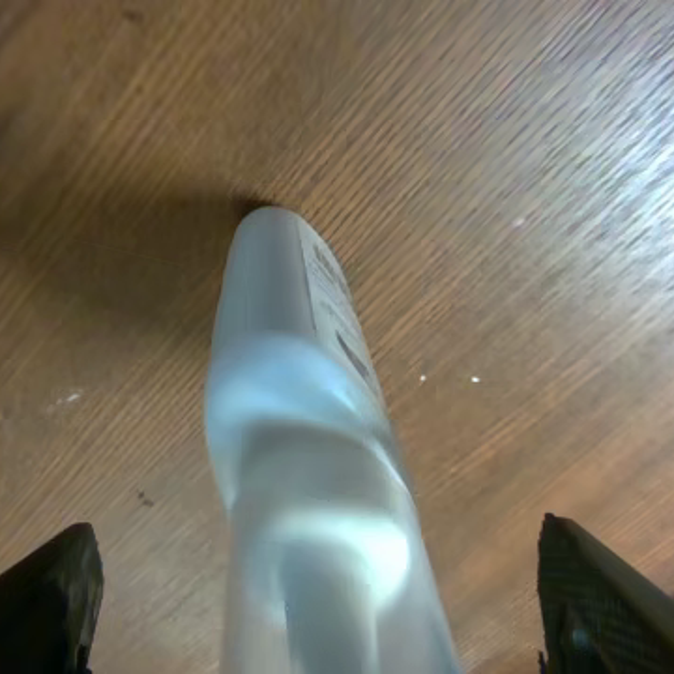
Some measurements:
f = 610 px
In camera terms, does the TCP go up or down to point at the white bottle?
up
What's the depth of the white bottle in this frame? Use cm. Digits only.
8.6
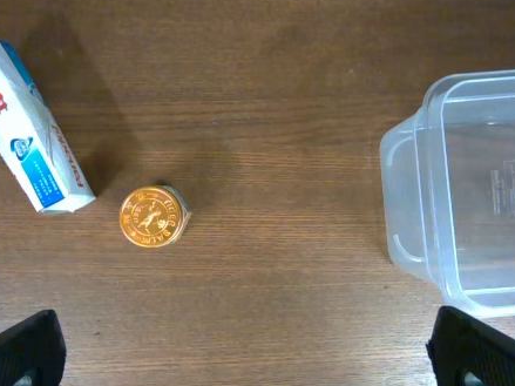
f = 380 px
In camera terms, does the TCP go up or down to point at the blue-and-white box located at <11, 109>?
up
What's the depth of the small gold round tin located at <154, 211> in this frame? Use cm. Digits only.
23.7
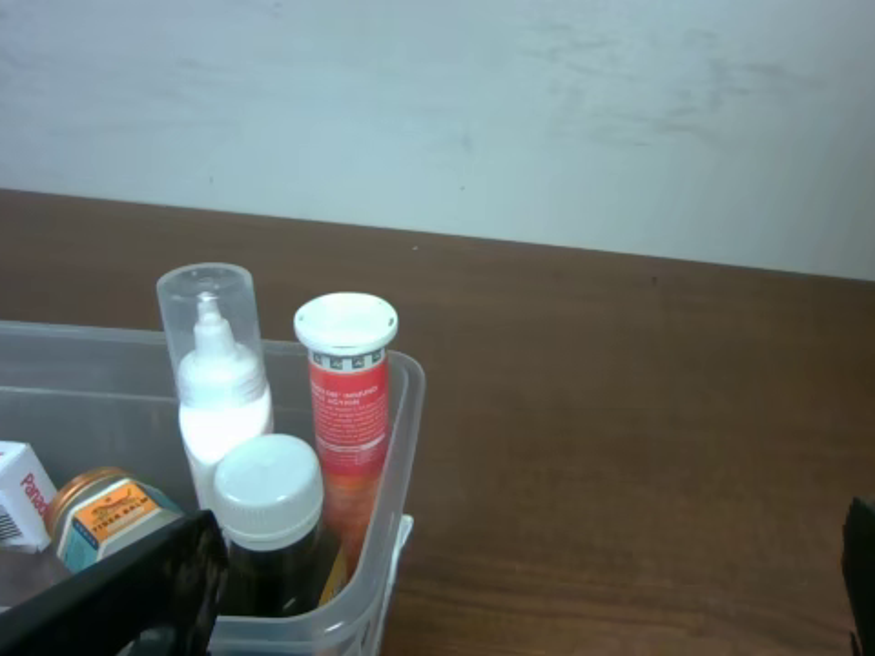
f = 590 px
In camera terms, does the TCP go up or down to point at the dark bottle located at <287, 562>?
down
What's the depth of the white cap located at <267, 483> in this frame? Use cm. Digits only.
17.1
